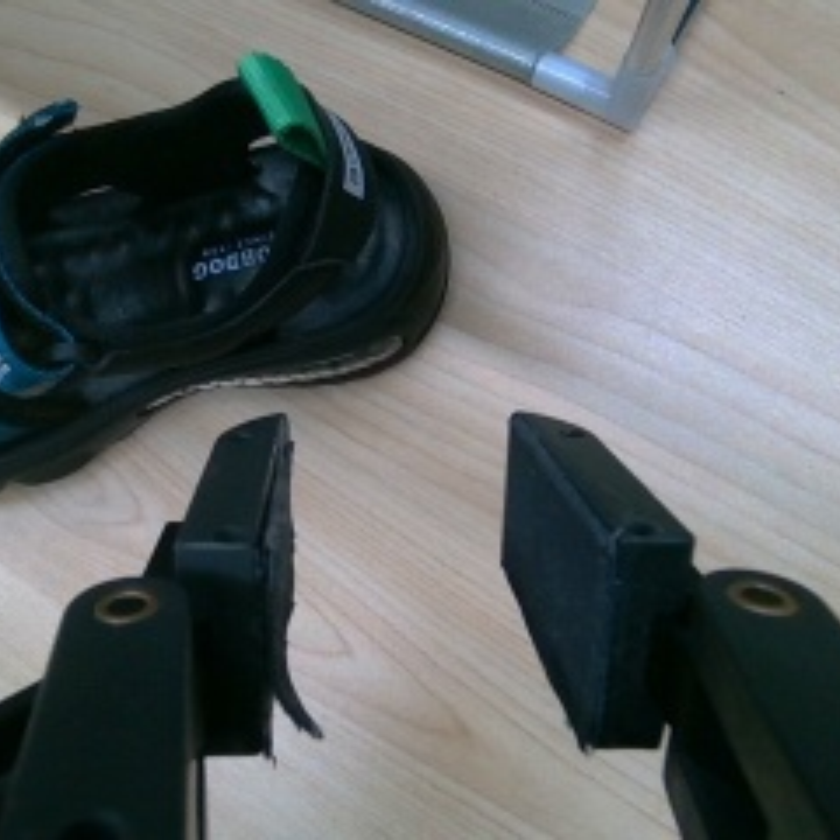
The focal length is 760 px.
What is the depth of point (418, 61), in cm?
24.9
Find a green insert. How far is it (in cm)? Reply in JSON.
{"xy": [281, 96], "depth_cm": 14.4}
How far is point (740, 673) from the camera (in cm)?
6.0
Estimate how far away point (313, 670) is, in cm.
22.0
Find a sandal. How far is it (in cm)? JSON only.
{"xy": [187, 250], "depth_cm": 21.8}
